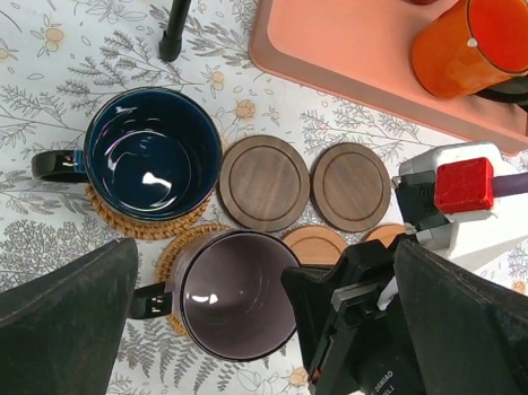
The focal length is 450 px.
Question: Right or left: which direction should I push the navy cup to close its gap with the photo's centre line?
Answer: right

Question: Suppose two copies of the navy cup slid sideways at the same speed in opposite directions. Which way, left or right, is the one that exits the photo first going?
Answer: left

